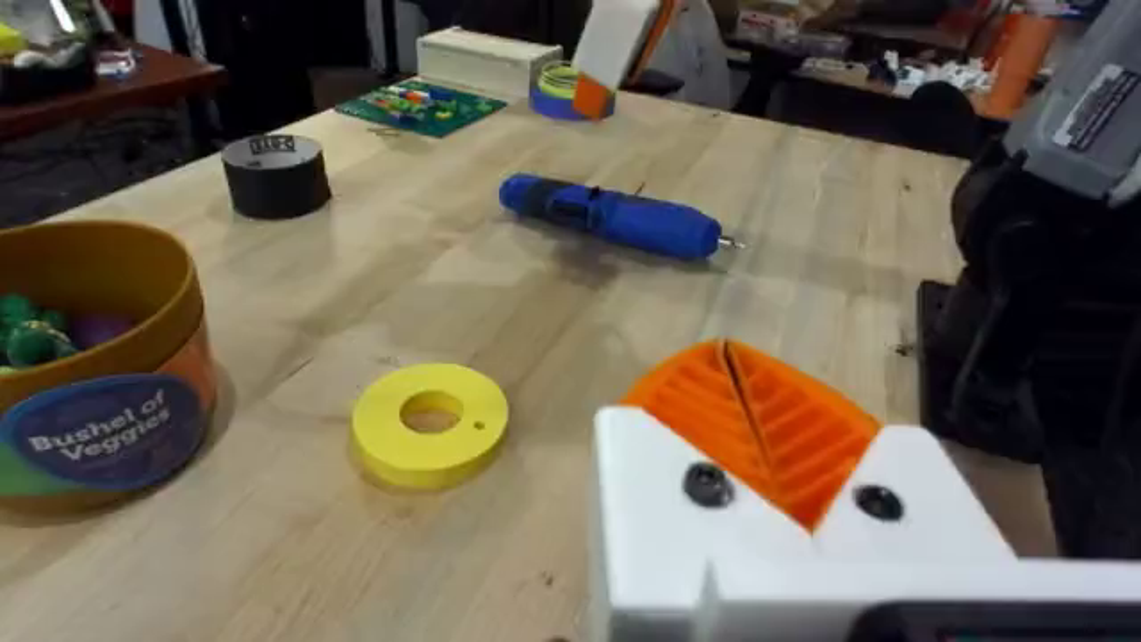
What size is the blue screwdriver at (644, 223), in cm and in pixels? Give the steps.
Actual size ≈ 23.3 cm
Endpoints: (499, 191), (743, 245)
Apparent size = √((743 - 499)² + (245 - 191)²) = 250 px
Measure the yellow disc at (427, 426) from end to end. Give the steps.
Actual size ≈ 8.4 cm
Endpoints: (353, 426), (505, 426)
Apparent size = 505 - 353 = 152 px
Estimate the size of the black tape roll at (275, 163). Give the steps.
Actual size ≈ 8.1 cm
Endpoints: (228, 186), (322, 167)
Apparent size = √((322 - 228)² + (186 - 167)²) = 96 px
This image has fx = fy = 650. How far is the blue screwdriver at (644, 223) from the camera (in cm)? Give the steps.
Depth = focal length × actual size / apparent size = 650 × 23.3 / 250 = 60.6 cm
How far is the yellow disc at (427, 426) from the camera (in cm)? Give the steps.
Depth = focal length × actual size / apparent size = 650 × 8.4 / 152 = 35.9 cm
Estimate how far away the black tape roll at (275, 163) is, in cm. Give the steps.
Depth = focal length × actual size / apparent size = 650 × 8.1 / 96 = 54.8 cm
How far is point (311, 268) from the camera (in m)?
0.52
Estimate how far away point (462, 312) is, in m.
0.48
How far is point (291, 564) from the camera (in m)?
0.31
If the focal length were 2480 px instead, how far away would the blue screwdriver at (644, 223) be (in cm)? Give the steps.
Depth = focal length × actual size / apparent size = 2480 × 23.3 / 250 = 231.1 cm
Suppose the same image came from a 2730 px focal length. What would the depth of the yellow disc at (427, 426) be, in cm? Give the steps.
Depth = focal length × actual size / apparent size = 2730 × 8.4 / 152 = 150.9 cm
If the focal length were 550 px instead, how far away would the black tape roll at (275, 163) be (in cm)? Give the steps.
Depth = focal length × actual size / apparent size = 550 × 8.1 / 96 = 46.4 cm
